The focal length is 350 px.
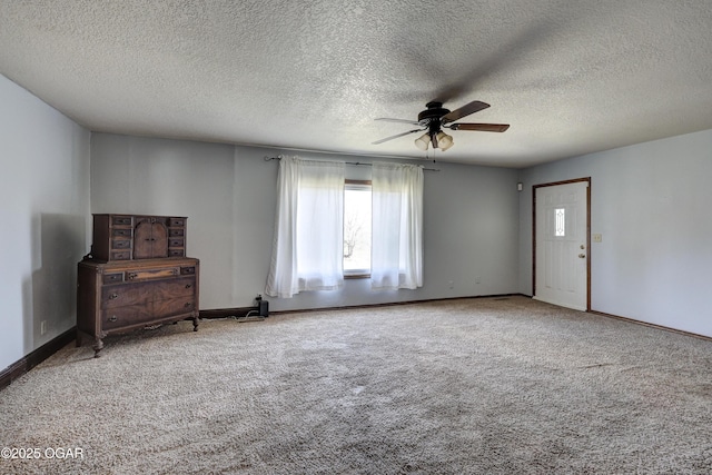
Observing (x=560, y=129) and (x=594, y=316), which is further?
(x=594, y=316)

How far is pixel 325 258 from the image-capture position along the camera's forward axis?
5.24m

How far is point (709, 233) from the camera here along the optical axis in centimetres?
405

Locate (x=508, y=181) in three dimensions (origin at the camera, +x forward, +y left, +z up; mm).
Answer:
(6598, -2851, 1037)

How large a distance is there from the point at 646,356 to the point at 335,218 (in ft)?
12.9

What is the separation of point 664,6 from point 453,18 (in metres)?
1.08

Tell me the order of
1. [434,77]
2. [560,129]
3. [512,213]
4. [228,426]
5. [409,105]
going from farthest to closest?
[512,213] > [560,129] > [409,105] > [434,77] > [228,426]

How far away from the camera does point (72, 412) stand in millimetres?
2332

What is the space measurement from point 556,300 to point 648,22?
4.86 metres

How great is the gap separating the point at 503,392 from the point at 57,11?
12.2ft

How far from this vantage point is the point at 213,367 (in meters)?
3.12

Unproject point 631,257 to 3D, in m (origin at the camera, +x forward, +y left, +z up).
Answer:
(4.80, -3.73, -0.27)

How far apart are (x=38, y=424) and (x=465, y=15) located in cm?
349

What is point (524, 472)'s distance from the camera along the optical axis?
5.92 feet

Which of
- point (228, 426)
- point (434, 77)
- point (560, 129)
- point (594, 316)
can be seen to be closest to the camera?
point (228, 426)

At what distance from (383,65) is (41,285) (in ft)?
11.9

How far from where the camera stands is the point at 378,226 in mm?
5535

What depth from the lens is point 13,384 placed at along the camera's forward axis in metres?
2.73

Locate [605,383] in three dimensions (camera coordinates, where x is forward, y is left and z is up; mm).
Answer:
(2846, -2007, -1171)

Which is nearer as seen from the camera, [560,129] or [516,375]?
[516,375]

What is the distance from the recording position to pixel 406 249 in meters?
5.67

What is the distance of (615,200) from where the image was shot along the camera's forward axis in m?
5.00

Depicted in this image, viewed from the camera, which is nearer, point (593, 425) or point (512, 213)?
point (593, 425)
